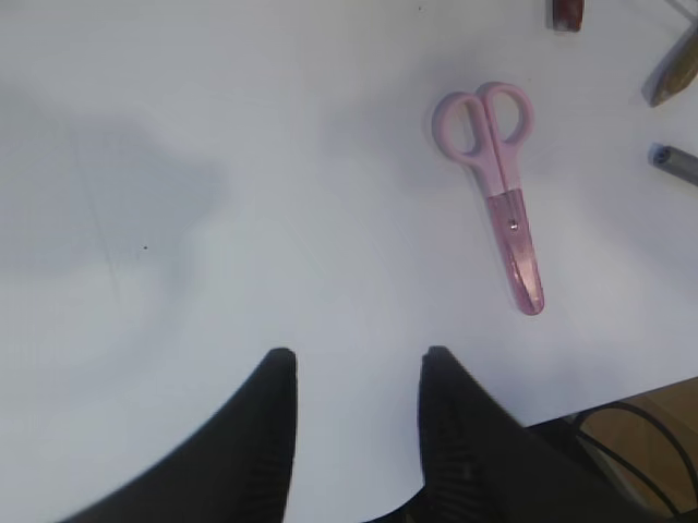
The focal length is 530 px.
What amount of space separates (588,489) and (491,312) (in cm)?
22.5

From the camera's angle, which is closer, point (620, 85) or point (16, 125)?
point (16, 125)

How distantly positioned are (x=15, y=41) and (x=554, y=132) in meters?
0.259

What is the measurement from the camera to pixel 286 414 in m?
0.102

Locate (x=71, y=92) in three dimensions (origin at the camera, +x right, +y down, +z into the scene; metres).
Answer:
(-0.120, -0.066, 0.234)

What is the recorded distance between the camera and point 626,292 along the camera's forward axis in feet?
1.009

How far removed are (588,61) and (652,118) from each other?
0.051m

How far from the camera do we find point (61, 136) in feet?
0.769

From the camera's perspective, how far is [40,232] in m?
0.235

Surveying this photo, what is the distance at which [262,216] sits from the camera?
257 millimetres

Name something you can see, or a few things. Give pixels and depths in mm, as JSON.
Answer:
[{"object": "pink scissors", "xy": [502, 180], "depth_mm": 279}]

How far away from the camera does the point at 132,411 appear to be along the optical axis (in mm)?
250

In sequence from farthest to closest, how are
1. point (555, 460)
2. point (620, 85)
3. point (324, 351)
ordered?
point (620, 85)
point (324, 351)
point (555, 460)

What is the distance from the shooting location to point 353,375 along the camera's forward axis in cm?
27.3

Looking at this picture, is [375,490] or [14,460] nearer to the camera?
[14,460]

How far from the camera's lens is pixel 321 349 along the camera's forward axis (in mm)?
268

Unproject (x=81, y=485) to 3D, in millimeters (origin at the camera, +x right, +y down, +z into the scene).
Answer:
(-122, 110, 247)

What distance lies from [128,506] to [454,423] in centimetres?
5.1
